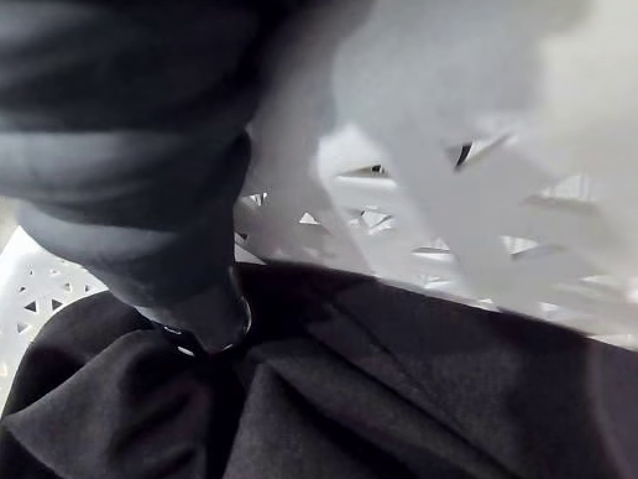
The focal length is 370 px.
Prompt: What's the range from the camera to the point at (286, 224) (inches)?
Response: 3.4

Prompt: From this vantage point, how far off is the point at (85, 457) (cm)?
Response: 7.7

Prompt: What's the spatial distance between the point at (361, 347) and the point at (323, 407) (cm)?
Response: 1.7

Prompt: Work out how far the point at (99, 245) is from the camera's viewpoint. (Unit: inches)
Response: 2.4

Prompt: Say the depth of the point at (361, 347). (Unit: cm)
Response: 9.0

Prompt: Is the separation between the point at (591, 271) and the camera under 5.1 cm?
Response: No.

